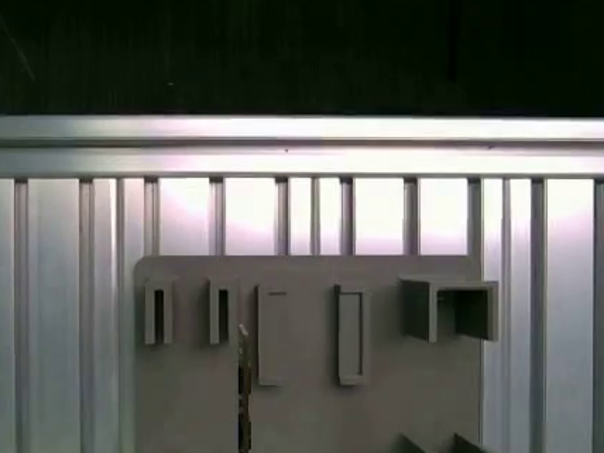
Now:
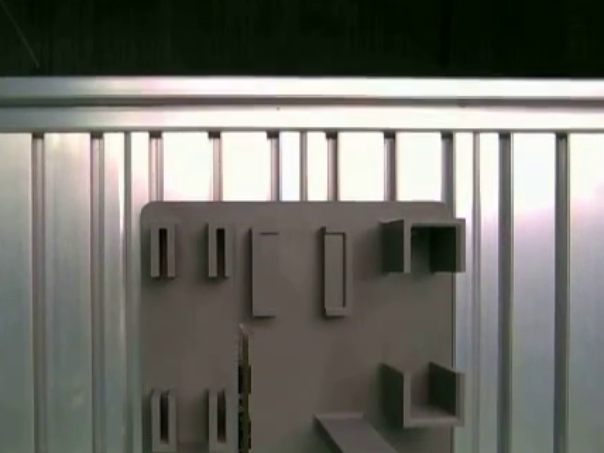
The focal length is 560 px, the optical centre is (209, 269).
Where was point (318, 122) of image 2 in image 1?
[331, 166]
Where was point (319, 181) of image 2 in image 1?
[332, 231]
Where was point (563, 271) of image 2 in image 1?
[602, 332]
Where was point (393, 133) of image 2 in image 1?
[414, 178]
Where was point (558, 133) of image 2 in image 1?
[596, 178]
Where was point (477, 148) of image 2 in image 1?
[507, 195]
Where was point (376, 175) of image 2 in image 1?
[395, 225]
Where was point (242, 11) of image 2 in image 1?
[244, 23]
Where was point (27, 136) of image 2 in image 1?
[9, 181]
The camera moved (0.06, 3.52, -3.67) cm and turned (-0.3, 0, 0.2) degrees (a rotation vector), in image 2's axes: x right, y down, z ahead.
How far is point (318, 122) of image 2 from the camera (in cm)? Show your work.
In image 1: (331, 166)
Lens distortion: small
Without the rotation = (331, 166) rotated by (0.3, 0, -0.2) degrees = (331, 163)
Parallax in y = 163 - 122 = 41 px
Pixels from centre = 163 - 269 = -106 px
Depth = (focal length × move down - pixels from centre × move ahead) / parallax = (560 × 3.52 - (-106) × (-3.67)) / 41 = (1971.2 - 389.02) / 41 = 1582.18 / 41 = 38.6 cm
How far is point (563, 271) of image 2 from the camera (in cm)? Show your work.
In image 1: (602, 332)
Lens distortion: too large to triangulate
Estimated depth ≈ 38.0 cm
